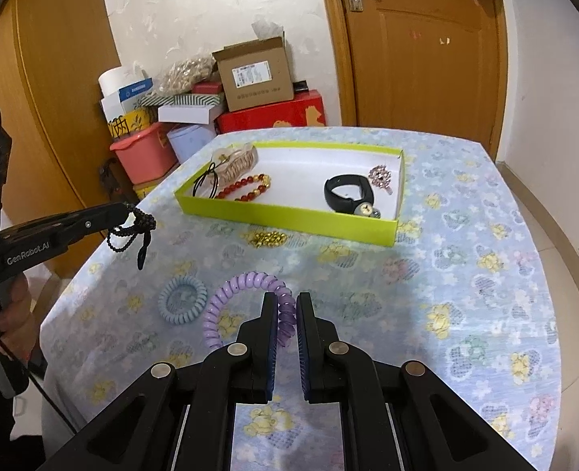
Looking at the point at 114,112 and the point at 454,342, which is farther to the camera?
the point at 114,112

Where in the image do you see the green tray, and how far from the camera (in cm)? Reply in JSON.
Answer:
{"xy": [286, 214], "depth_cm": 24.6}

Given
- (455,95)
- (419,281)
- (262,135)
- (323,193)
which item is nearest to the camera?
(419,281)

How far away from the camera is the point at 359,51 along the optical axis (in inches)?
29.18

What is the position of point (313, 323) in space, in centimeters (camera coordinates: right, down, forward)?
(0.9, 3.3, 8.9)

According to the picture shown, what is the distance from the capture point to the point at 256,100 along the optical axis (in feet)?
2.621

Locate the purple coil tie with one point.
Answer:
(242, 290)

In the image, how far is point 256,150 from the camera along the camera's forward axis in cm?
38.4

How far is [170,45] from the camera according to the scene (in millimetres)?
737

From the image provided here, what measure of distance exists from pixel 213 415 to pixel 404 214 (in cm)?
25.8

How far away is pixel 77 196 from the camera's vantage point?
0.625 metres

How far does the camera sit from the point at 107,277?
0.256 metres

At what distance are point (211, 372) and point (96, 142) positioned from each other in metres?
1.042

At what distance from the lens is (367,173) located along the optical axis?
1.036ft

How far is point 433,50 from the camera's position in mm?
683

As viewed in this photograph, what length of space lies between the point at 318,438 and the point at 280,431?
0.026 meters

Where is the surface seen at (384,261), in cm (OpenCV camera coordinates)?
(8.6, 2.3, 21.1)

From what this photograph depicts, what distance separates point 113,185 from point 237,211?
0.829 m

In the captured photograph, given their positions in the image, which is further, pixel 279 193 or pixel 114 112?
pixel 114 112
